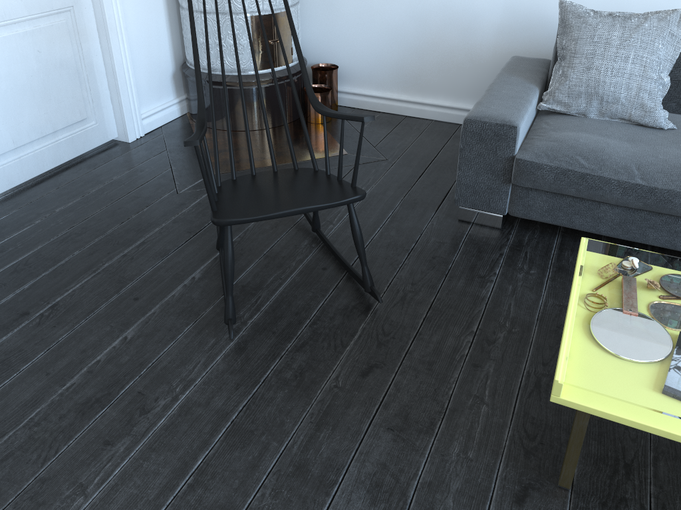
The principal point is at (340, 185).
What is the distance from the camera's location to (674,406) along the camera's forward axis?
31.1ft

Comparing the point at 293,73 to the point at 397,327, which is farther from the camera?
the point at 293,73

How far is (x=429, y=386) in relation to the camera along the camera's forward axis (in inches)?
67.5

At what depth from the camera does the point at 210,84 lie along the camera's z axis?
2.15m

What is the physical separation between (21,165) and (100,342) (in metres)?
1.34

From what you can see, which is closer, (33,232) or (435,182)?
(33,232)

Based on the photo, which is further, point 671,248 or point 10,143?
point 10,143

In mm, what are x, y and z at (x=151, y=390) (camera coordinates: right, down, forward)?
(-550, 599, 1708)

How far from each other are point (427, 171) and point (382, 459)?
1710mm

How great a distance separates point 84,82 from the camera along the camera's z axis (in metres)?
3.07

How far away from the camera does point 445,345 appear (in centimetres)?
186

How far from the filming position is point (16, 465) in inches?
58.7

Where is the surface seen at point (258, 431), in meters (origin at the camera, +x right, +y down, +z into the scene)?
(-0.22, 0.66, 1.58)

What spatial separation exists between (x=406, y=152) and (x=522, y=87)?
77 centimetres

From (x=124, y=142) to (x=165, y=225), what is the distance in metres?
1.03

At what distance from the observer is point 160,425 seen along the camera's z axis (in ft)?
5.24

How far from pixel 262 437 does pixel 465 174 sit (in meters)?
1.34

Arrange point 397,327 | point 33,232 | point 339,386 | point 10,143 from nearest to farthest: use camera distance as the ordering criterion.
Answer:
point 339,386
point 397,327
point 33,232
point 10,143

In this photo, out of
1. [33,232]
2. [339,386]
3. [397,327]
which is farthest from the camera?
[33,232]

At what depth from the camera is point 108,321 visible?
1979mm

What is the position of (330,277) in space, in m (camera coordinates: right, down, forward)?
(-0.04, 0.35, 2.19)

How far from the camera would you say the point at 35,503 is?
4.59ft

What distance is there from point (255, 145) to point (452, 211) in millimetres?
1226
